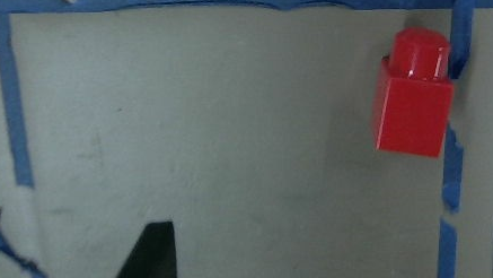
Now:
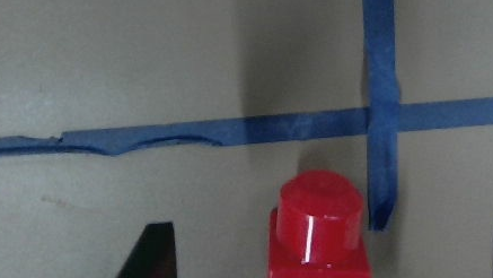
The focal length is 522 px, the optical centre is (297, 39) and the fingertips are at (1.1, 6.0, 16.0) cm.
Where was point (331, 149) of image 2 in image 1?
[426, 17]
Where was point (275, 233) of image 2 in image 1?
[388, 64]
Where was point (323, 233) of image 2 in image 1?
[423, 59]
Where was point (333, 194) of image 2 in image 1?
[430, 38]
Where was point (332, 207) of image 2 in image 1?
[431, 41]
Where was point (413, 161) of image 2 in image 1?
[483, 30]
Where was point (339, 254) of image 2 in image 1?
[432, 74]
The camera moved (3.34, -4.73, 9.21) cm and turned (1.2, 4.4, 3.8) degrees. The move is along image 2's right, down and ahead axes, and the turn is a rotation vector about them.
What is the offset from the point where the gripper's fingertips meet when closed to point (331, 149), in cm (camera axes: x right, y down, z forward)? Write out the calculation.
Match in image 1: (426, 17)
Lens distortion: small
Without the rotation = (426, 17) rotated by (-1.2, -4.4, -3.8) degrees = (383, 21)
Shift in y = 21 - 149 = -128 px
Pixels from centre = 21 - 39 = -18 px
Depth = (focal length * move down - pixels from centre * move ahead) / shift = (522 * (-4.73) - (-18) * 9.21) / (-128) = (-2469.06 - (-165.78)) / (-128) = -2303.28 / (-128) = 18.0 cm
Right of the camera = (x - centre x) * depth / focal length = (331 - 297) * 18.0 / 522 = 1.2 cm
Down from the camera = (y - centre y) * depth / focal length = (149 - 39) * 18.0 / 522 = 3.8 cm
From the fingertips = (right, down, depth) - fingertips = (1.2, 3.8, 18.0) - (1.1, 6.0, 16.0) = (0.1, -2.2, 2.0) cm
Between the fingers? no
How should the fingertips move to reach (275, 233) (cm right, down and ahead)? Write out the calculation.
Match in image 1: (388, 64)
Lens distortion: small
Without the rotation = (388, 64) rotated by (-1.2, -4.4, -3.8) degrees = (349, 70)
Shift in y = 70 - 233 = -163 px
Pixels from centre = 70 - 39 = 31 px
Depth = (focal length * move down - pixels from centre * move ahead) / shift = (522 * (-4.73) - 31 * 9.21) / (-163) = (-2469.06 - 285.51) / (-163) = -2754.57 / (-163) = 16.9 cm
Right of the camera = (x - centre x) * depth / focal length = (275 - 297) * 16.9 / 522 = -0.7 cm
Down from the camera = (y - centre y) * depth / focal length = (233 - 39) * 16.9 / 522 = 6.3 cm
From the fingertips = (right, down, depth) - fingertips = (-0.7, 6.3, 16.9) - (1.1, 6.0, 16.0) = (-1.8, 0.3, 0.9) cm
Between the fingers? maybe
